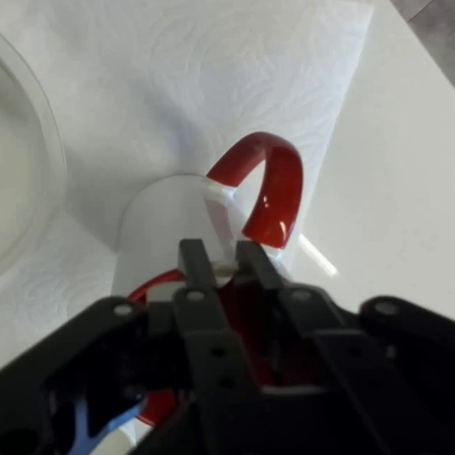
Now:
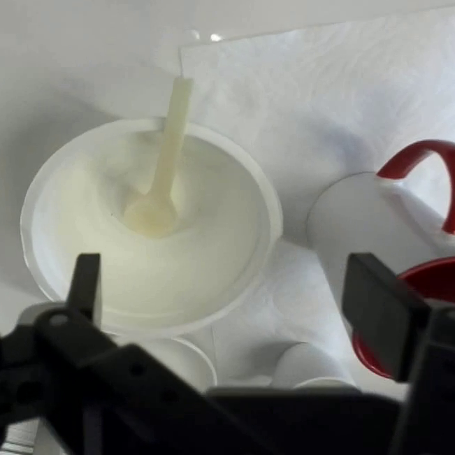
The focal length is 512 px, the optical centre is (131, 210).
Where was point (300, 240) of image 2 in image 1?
[108, 239]
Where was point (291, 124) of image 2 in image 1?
[121, 85]
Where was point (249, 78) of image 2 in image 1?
[79, 7]
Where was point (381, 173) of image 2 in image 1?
[211, 174]
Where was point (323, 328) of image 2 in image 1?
hidden
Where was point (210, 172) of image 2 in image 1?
[10, 115]
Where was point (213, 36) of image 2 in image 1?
out of view
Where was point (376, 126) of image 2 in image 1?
[218, 119]
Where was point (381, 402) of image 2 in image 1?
on the gripper
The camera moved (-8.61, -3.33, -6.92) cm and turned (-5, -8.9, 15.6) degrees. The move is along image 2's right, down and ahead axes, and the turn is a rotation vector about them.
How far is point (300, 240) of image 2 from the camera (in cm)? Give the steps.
Match in image 1: (108, 239)
Lens distortion: small
Corrected for the turn = (108, 239) rotated by (5, 8.9, -15.6) degrees = (189, 189)
Disparity in x = 189 - 300 = -111 px
Pixels from centre = 189 - 131 = 58 px
Depth = (focal length * move right - pixels from centre * move ahead) / disparity = (512 * (-8.61) - 58 * (-6.92)) / (-111) = (-4408.32 - (-401.36)) / (-111) = -4006.96 / (-111) = 36.1 cm
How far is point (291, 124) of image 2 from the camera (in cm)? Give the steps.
Match in image 1: (121, 85)
Lens distortion: small
Corrected for the turn = (121, 85) rotated by (5, 8.9, -15.6) degrees = (160, 33)
Disparity in x = 160 - 291 = -131 px
Pixels from centre = 160 - 131 = 29 px
Depth = (focal length * move right - pixels from centre * move ahead) / disparity = (512 * (-8.61) - 29 * (-6.92)) / (-131) = (-4408.32 - (-200.68)) / (-131) = -4207.64 / (-131) = 32.1 cm
